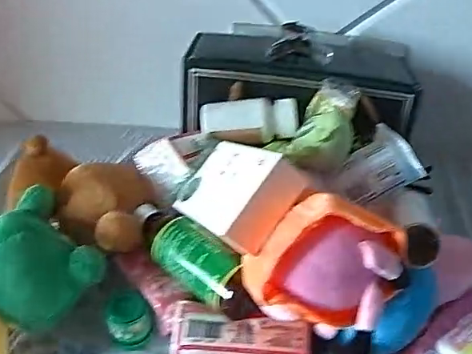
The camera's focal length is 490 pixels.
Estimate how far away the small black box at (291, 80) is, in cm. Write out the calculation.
Real size ≈ 27.1 cm
Endpoints: (183, 77), (418, 84)
Apparent size = sqrt((418 - 183)^2 + (84 - 77)^2) = 235 px
Depth = focal length * real size / apparent size = 490 * 27.1 / 235 = 56.5 cm
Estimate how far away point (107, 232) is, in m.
0.431
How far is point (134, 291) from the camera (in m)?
0.440
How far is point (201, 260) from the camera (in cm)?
40.5
